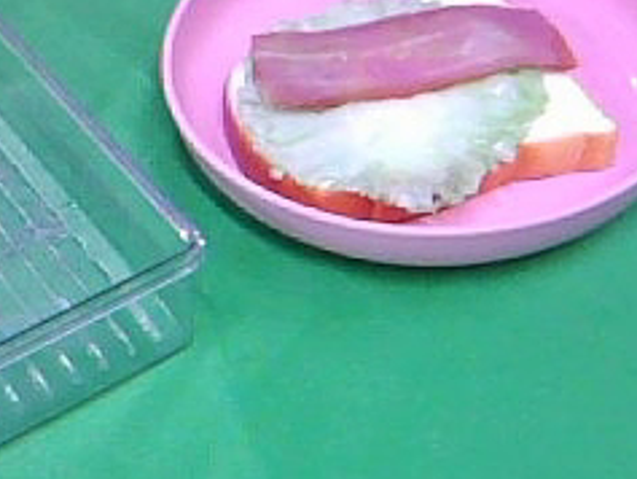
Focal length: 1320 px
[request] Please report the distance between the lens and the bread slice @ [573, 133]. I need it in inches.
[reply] 20 inches
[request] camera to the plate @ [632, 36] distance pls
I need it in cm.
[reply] 54 centimetres
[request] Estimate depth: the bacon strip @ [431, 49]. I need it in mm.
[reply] 518 millimetres
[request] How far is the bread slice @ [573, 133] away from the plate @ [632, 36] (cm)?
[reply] 8 centimetres
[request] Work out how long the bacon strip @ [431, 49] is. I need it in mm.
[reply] 124 millimetres
